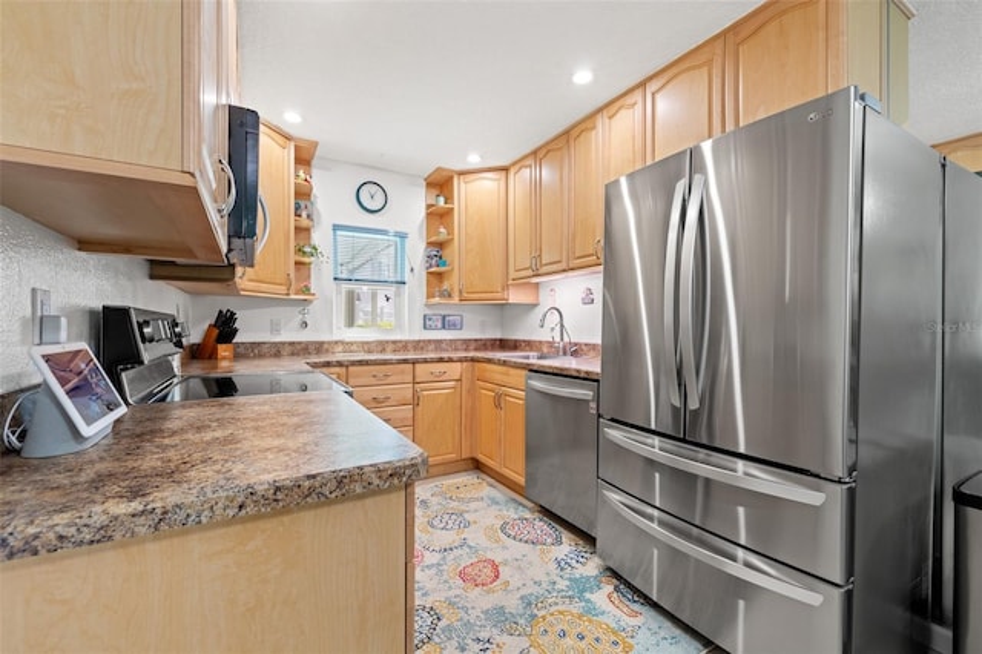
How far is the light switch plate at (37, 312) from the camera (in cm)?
87.0
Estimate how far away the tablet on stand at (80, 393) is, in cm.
74.5
